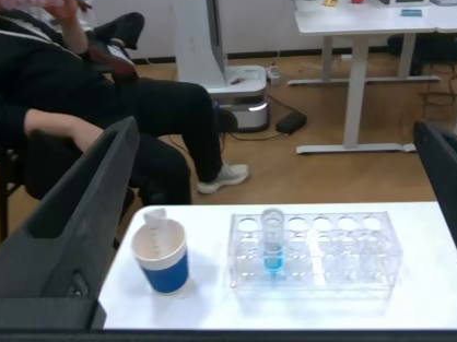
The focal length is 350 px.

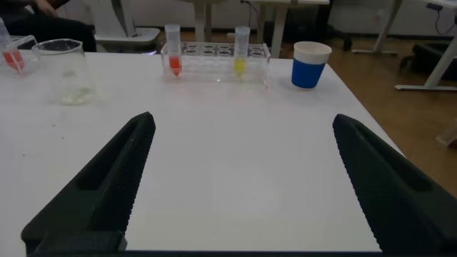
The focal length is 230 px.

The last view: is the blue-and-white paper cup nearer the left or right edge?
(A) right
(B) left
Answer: (A) right
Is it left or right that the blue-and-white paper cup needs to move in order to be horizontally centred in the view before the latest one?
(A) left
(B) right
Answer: (B) right
